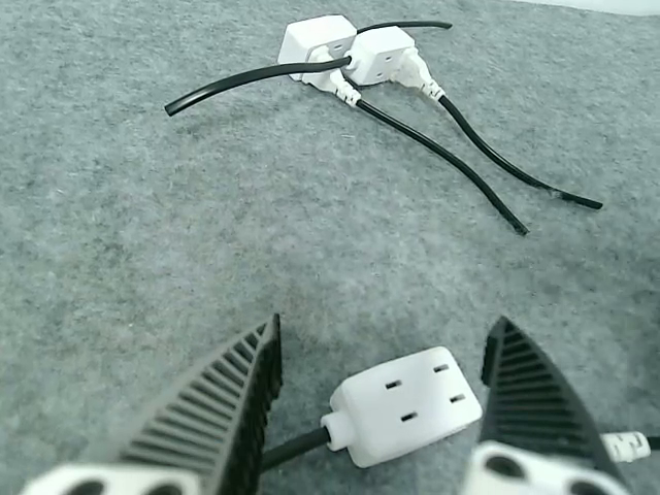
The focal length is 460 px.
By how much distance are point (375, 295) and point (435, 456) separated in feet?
0.233

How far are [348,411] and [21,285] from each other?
13.1 cm

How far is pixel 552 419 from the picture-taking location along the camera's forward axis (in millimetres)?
88

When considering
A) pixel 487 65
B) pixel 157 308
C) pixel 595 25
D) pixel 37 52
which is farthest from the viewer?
pixel 595 25

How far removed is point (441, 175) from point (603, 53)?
1.064 feet

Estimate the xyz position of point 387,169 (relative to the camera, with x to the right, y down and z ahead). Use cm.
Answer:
(3.5, -4.6, 27.3)

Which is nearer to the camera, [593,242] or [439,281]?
[439,281]

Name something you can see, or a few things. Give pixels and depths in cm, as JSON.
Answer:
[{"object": "white outlet socket", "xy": [407, 405], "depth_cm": 16.6}]

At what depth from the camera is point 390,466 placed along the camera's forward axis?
0.171m

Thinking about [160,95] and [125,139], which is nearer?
[125,139]

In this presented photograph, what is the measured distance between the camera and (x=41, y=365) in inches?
6.35

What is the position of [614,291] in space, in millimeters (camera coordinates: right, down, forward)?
(158, 24, 258)

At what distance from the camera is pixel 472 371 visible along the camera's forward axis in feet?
0.666

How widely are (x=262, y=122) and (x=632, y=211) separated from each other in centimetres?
25.0

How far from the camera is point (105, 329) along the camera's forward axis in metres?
0.174

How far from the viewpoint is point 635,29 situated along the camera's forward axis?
54.6 centimetres

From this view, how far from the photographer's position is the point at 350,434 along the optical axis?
161mm

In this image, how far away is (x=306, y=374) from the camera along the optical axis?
18.3 cm
